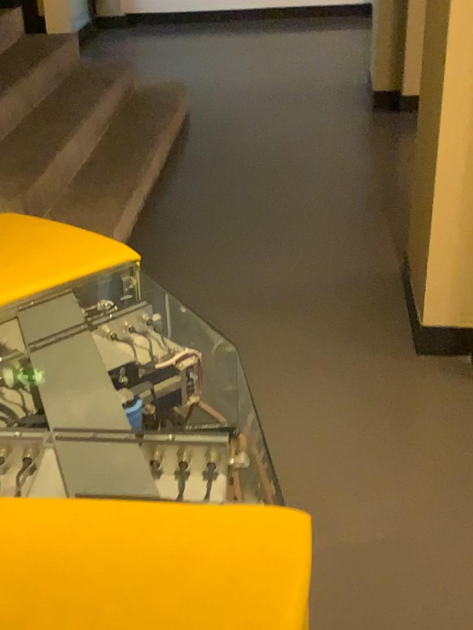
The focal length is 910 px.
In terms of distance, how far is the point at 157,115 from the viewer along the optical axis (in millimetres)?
4623

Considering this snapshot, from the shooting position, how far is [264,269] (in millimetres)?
3220

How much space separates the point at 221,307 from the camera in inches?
117

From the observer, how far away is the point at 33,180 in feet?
11.4

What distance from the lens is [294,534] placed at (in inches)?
49.1

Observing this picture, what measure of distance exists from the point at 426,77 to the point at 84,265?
3.39 feet

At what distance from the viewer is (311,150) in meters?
4.37

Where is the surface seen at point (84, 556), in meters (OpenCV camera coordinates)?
(-0.20, 0.32, 1.21)

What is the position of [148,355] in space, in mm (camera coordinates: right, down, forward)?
(-177, 81, 1825)

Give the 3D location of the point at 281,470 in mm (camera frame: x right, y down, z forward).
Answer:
(107, 375, 2208)

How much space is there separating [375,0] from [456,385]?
3.05m

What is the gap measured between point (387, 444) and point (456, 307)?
0.53 meters

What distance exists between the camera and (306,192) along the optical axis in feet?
12.7

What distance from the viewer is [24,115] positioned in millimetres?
3986

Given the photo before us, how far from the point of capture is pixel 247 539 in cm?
123

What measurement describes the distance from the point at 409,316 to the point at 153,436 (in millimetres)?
1380
